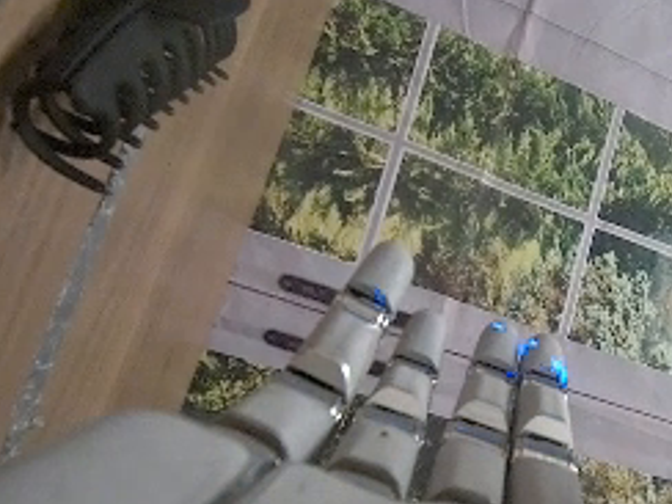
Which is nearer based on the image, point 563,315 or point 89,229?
point 89,229

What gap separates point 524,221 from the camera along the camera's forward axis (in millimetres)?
585

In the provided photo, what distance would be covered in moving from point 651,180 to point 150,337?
464 mm

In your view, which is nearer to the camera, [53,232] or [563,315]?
[53,232]

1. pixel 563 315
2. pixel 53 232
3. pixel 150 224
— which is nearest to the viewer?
pixel 53 232

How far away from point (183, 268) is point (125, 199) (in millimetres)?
116

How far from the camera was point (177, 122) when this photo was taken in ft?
1.212

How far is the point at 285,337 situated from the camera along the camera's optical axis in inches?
22.42

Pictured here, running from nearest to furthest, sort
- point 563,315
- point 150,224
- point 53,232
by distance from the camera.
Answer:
point 53,232 → point 150,224 → point 563,315

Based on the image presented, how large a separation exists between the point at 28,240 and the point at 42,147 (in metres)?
0.046

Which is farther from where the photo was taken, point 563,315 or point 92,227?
point 563,315

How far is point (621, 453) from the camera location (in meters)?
0.541

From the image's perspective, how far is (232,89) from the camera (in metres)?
0.434

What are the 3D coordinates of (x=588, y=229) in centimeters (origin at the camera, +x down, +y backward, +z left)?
(-2.5, -58.1, -24.4)

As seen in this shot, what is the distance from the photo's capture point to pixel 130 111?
0.794ft

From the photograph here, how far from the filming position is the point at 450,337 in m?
0.564

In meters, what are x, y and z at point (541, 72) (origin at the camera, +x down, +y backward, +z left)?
(-0.165, -0.610, -0.200)

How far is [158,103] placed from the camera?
251mm

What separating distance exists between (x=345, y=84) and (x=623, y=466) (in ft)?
1.388

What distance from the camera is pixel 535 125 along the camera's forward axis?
0.601 metres

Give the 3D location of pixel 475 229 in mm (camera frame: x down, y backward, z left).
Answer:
(-21, -585, -130)

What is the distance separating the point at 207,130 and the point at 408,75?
25.5cm

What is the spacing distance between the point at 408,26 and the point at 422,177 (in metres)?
0.132
